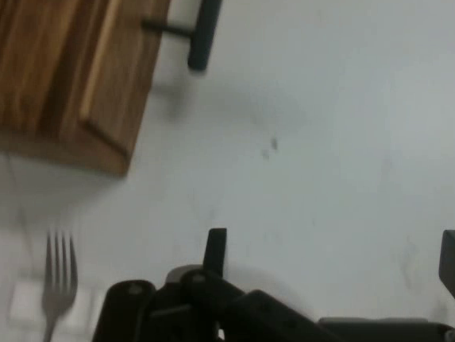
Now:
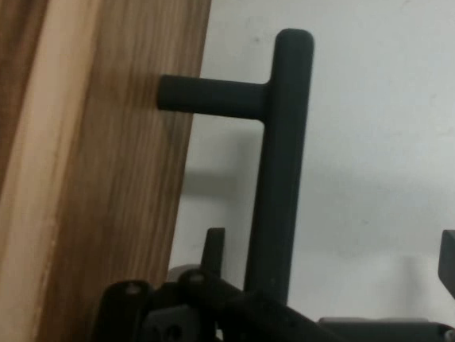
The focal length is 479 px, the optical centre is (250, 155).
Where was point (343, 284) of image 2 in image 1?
[266, 17]
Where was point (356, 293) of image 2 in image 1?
[271, 21]
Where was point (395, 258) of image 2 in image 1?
[292, 6]
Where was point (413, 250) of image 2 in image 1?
[302, 3]
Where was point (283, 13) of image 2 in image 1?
out of view
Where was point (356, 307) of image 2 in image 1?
[271, 28]
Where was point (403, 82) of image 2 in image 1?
out of view
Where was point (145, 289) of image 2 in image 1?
on the gripper
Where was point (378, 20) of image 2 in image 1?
out of view
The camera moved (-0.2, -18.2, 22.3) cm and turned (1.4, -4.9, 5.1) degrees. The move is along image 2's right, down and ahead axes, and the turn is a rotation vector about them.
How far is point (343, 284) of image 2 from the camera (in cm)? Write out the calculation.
In image 1: (266, 17)
Lens distortion: small
With the camera's turn undone = (266, 17) rotated by (-1.4, 4.9, -5.1) degrees = (295, 26)
Disparity in y = 26 - 284 = -258 px
Pixels from centre = 26 - 155 = -129 px
Depth = (focal length * move down - pixels from centre * move ahead) / disparity = (479 * (-18.2) - (-129) * 22.3) / (-258) = (-8717.8 - (-2876.7)) / (-258) = -5841.1 / (-258) = 22.6 cm
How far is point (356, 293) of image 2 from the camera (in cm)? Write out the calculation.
In image 1: (271, 21)
Lens distortion: small
With the camera's turn undone = (271, 21) rotated by (-1.4, 4.9, -5.1) degrees = (300, 30)
Disparity in y = 30 - 293 = -263 px
Pixels from centre = 30 - 155 = -125 px
Depth = (focal length * move down - pixels from centre * move ahead) / disparity = (479 * (-18.2) - (-125) * 22.3) / (-263) = (-8717.8 - (-2787.5)) / (-263) = -5930.3 / (-263) = 22.5 cm
